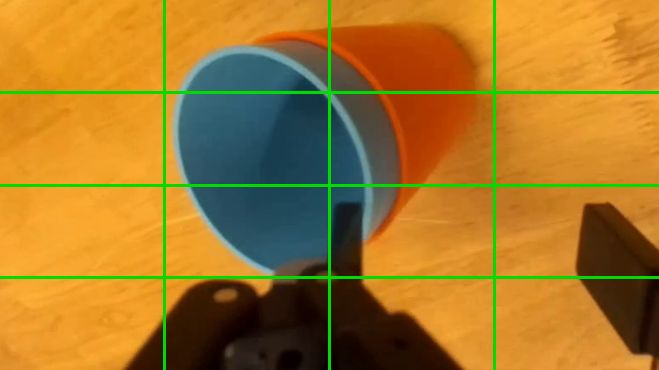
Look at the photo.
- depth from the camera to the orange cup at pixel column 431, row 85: 8.3 inches.
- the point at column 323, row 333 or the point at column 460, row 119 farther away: The point at column 460, row 119.
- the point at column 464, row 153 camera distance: 11.0 inches.
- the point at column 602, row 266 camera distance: 5.9 inches.
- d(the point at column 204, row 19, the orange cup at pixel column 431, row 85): 5.6 inches.
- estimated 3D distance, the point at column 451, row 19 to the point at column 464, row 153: 2.4 inches.
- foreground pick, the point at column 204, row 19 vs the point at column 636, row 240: The point at column 636, row 240.
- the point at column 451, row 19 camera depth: 10.1 inches.
